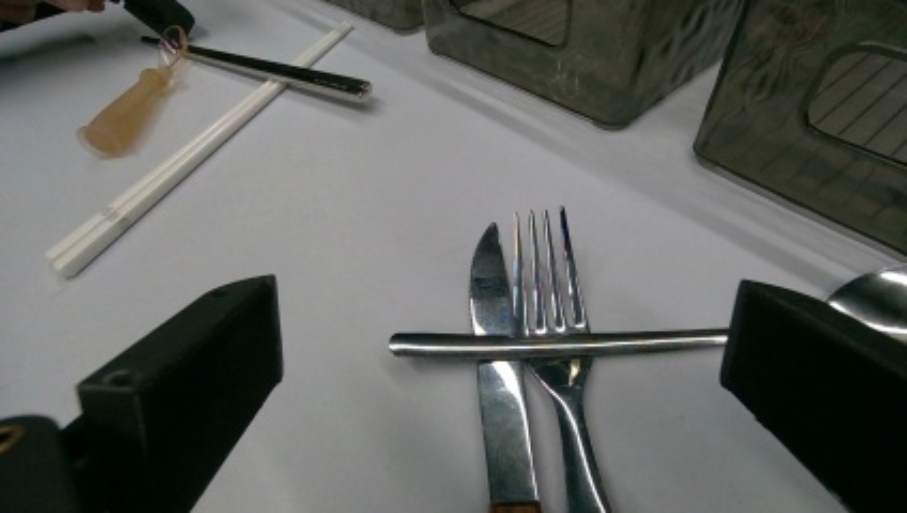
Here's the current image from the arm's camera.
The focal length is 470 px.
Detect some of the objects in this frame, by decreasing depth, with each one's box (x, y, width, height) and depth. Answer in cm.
1. beige plastic dropper: [77, 28, 109, 130], 26.0 cm
2. transparent gray plastic bin: [424, 0, 318, 128], 20.7 cm
3. white chopsticks: [45, 21, 308, 257], 20.6 cm
4. metal fork: [511, 207, 101, 306], 16.2 cm
5. transparent gray plastic bin: [695, 0, 212, 254], 16.0 cm
6. metal spoon: [389, 263, 518, 96], 14.4 cm
7. metal knife: [468, 222, 73, 291], 12.6 cm

